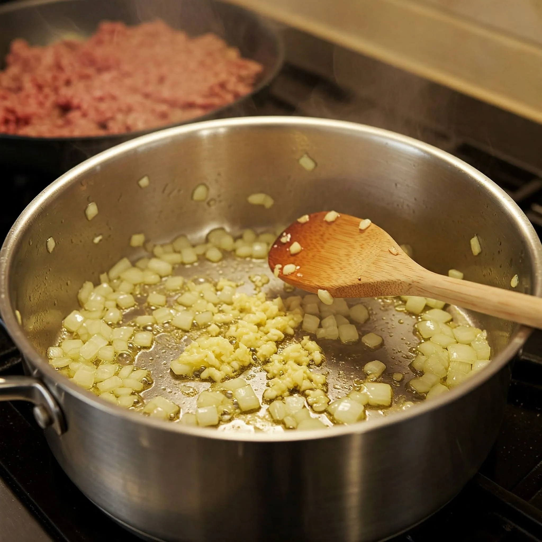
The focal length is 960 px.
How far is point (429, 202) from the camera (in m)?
0.514
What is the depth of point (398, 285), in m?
0.450
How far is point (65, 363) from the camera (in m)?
0.467
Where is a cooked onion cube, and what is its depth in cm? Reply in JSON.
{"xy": [348, 411], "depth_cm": 43.1}
